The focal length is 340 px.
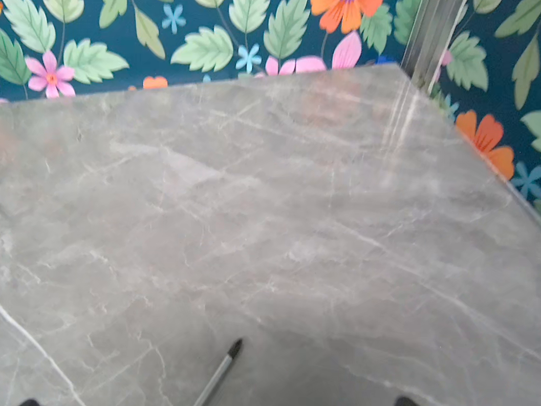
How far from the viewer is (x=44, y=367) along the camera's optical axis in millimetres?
181

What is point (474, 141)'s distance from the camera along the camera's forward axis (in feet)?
1.37

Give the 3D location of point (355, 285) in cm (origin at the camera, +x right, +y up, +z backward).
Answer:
(5.3, -5.2, -24.1)

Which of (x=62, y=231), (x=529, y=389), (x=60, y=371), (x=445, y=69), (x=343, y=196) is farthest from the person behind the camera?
(x=445, y=69)

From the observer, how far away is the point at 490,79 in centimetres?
39.6

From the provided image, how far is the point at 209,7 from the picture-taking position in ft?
1.26

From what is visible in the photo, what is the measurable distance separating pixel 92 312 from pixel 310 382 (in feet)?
0.46

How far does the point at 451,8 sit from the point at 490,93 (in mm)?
99

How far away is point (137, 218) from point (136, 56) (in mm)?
225

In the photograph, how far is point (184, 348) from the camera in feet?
0.66

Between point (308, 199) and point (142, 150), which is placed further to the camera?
point (142, 150)

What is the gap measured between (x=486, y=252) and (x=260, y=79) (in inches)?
11.40

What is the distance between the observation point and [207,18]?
38.9 centimetres

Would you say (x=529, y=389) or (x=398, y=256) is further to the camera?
(x=398, y=256)

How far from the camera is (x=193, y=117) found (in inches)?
14.56

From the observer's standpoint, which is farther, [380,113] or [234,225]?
[380,113]

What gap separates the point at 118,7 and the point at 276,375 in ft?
1.23

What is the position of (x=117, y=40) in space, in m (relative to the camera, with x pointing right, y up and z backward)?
(-0.178, 0.177, -0.380)

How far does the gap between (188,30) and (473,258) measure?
1.126 feet

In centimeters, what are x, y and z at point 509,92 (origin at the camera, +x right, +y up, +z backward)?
(21.7, 9.6, -37.8)

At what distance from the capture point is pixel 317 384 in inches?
7.70

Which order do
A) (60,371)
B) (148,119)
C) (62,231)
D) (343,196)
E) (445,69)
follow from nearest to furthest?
(60,371)
(62,231)
(343,196)
(148,119)
(445,69)

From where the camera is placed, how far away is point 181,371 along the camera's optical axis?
0.625 feet
